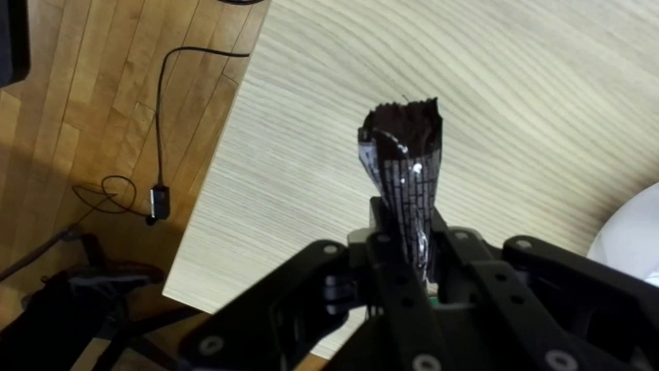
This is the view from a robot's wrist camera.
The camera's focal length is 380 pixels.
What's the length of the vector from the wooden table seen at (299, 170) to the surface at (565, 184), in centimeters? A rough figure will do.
~19 cm
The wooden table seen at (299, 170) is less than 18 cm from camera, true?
No
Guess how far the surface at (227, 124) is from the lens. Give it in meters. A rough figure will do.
~0.27 m
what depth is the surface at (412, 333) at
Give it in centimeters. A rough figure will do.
~8 cm
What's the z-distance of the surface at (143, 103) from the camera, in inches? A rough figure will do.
~42 in
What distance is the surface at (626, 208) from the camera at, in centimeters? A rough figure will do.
~27 cm
